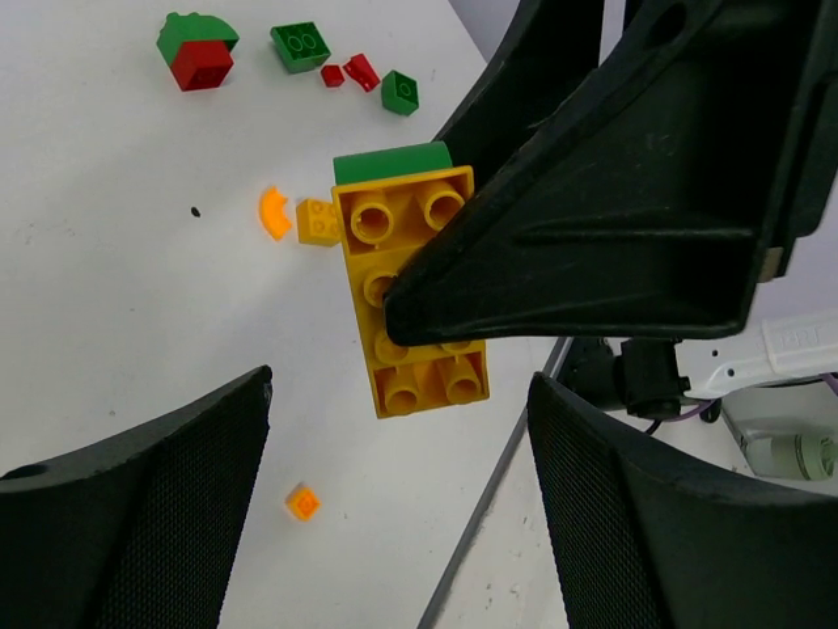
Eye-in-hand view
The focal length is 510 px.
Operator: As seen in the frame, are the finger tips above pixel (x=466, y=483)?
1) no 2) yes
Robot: 2
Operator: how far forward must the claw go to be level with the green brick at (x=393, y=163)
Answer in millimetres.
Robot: 23 millimetres
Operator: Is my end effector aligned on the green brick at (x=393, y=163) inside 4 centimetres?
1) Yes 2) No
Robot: 2
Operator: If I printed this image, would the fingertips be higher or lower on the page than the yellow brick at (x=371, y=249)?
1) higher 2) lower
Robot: 2
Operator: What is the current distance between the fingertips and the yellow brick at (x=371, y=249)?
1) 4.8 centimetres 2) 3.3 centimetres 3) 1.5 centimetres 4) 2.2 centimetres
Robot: 1
